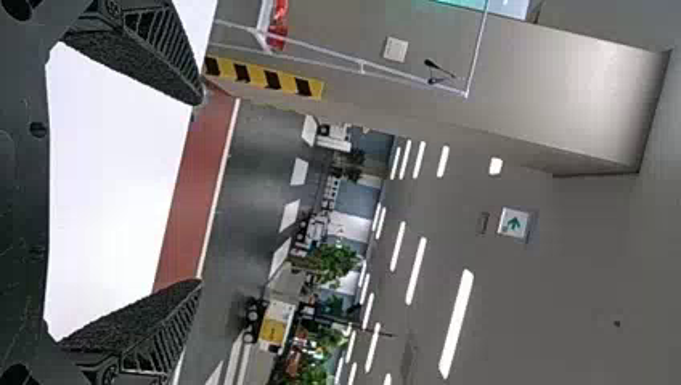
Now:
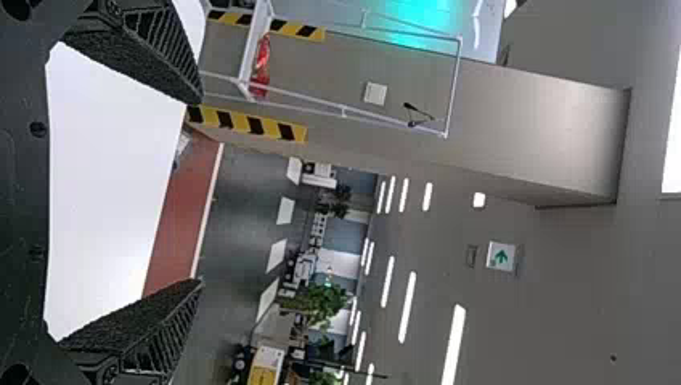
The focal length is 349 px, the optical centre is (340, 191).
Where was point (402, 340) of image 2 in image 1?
[409, 302]
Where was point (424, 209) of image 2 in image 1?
[439, 175]
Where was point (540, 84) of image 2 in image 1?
[571, 43]
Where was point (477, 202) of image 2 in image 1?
[493, 169]
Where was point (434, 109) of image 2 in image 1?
[456, 67]
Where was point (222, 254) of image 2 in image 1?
[237, 210]
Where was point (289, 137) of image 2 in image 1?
[306, 92]
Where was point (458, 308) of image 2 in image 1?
[466, 273]
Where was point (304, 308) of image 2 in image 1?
[314, 268]
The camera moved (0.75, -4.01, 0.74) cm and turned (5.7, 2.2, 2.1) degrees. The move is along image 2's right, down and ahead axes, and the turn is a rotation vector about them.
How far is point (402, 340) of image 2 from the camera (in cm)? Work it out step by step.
In image 1: (409, 302)
Lens distortion: small
Corrected for the turn = (409, 302) rotated by (-5.7, -2.2, -2.1) degrees = (402, 338)
Disparity in y = 338 - 340 = -2 px, too small to triangulate
Depth ≈ 628.7 cm
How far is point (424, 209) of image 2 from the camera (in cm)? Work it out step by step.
In image 1: (439, 175)
Lens distortion: small
Corrected for the turn = (439, 175) rotated by (-5.7, -2.2, -2.1) degrees = (425, 206)
Disparity in y = 206 - 209 = -3 px, too small to triangulate
Depth ≈ 658.8 cm
